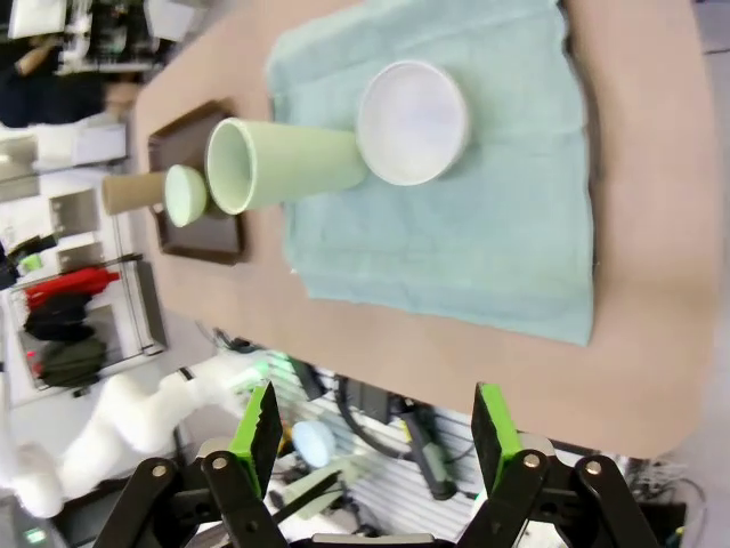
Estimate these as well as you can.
Is it more than 20 in from the camera to point x=655, y=295?
Answer: no
Between point x=655, y=295 and point x=479, y=256, what's the distance?
Answer: around 6.6 in
quick check: point x=55, y=134 or point x=96, y=317 closer to cam?
Answer: point x=55, y=134
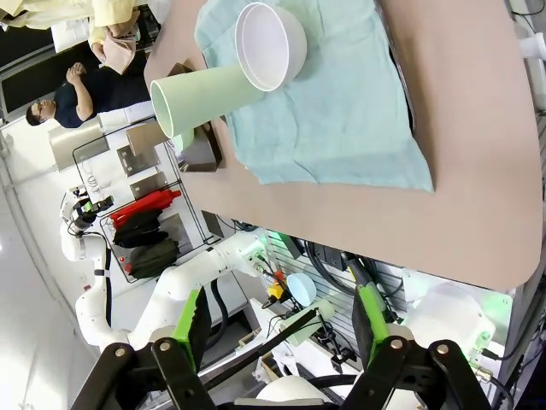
Is it more than 20 in from the camera to point x=153, y=143?
Answer: yes
Between point x=91, y=210 and point x=153, y=143, what's the distance?
Answer: around 12.7 in
quick check: point x=521, y=332 or point x=539, y=134 closer to cam?
Answer: point x=539, y=134
